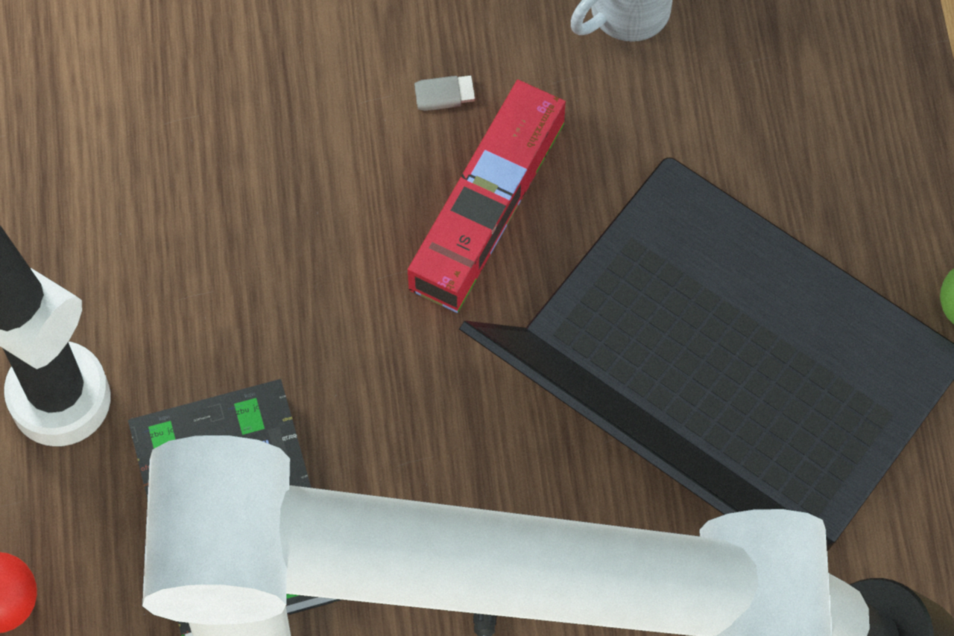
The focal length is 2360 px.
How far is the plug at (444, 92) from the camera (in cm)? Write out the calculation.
True size: about 5.0 cm
Edges: (415, 96), (472, 89)
Size in the image = sqrt((472 - 415)^2 + (96 - 89)^2) = 57 px
Depth = focal length * true size / size in the image = 2360 * 5.0 / 57 = 207.0 cm
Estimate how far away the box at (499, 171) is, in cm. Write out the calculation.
True size: about 20.5 cm
Edges: (428, 299), (544, 92)
Size in the image = sqrt((544 - 428)^2 + (299 - 92)^2) = 237 px
Depth = focal length * true size / size in the image = 2360 * 20.5 / 237 = 204.1 cm
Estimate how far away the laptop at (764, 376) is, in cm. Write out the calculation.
True size: about 30.7 cm
Edges: (586, 252), (891, 465)
Size in the image = sqrt((891 - 586)^2 + (465 - 252)^2) = 372 px
Depth = focal length * true size / size in the image = 2360 * 30.7 / 372 = 194.8 cm
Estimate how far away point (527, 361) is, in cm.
177.2
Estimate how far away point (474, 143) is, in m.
2.037
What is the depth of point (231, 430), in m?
1.905
